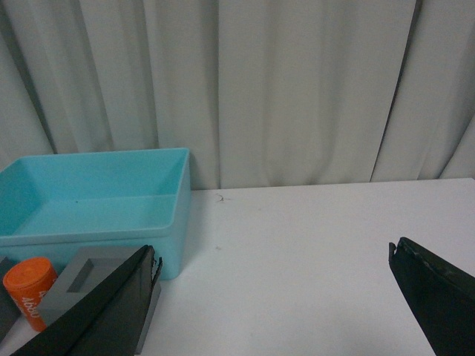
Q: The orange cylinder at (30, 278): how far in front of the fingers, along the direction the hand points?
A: 151 mm
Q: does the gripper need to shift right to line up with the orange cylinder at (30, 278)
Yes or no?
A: No
